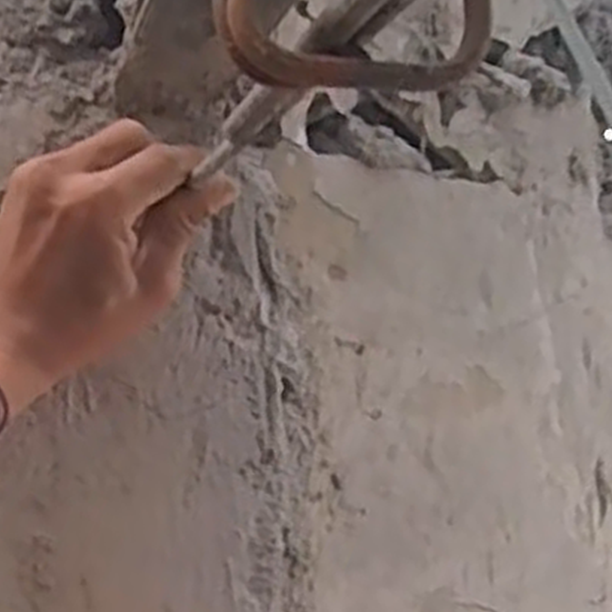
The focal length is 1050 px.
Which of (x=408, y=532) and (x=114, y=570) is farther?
(x=408, y=532)

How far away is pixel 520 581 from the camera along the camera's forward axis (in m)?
0.610

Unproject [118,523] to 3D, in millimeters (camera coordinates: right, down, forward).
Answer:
(-87, 101, 476)

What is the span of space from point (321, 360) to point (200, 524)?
0.108 meters

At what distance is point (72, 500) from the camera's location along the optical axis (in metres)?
0.470

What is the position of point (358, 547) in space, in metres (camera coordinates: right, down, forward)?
(0.028, 0.126, 0.543)

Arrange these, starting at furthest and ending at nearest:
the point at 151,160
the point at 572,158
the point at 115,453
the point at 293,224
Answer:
the point at 572,158, the point at 293,224, the point at 115,453, the point at 151,160

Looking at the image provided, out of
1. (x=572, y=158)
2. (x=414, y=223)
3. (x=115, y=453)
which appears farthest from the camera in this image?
(x=572, y=158)

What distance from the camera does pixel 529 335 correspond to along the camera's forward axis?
642 millimetres

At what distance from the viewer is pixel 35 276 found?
1.373ft

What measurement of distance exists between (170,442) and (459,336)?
0.197 metres

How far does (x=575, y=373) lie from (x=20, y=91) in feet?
1.232

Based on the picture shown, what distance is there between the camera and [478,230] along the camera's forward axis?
63.0 centimetres

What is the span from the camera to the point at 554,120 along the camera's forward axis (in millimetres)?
680

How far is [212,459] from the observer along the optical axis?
0.495 metres

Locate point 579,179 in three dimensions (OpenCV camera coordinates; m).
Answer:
(0.169, -0.077, 0.688)

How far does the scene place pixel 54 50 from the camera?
503mm

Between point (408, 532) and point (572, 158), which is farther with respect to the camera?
point (572, 158)

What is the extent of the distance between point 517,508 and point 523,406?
60mm

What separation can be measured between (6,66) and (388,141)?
211 mm

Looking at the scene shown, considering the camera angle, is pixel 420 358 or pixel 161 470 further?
pixel 420 358

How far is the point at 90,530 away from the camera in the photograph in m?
0.471

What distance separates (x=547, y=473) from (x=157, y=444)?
0.267m
